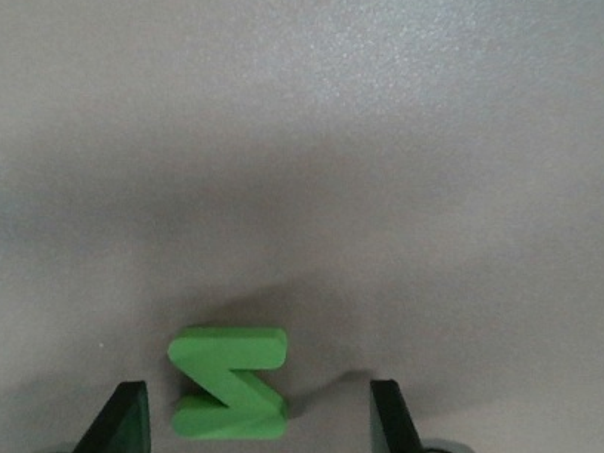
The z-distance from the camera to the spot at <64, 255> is 156 millimeters.
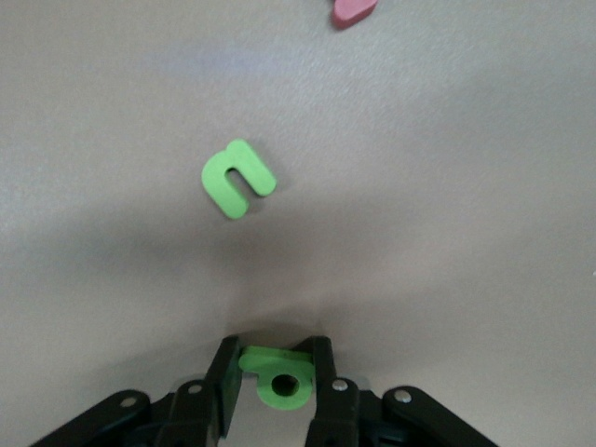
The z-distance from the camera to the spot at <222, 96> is 136 millimeters.
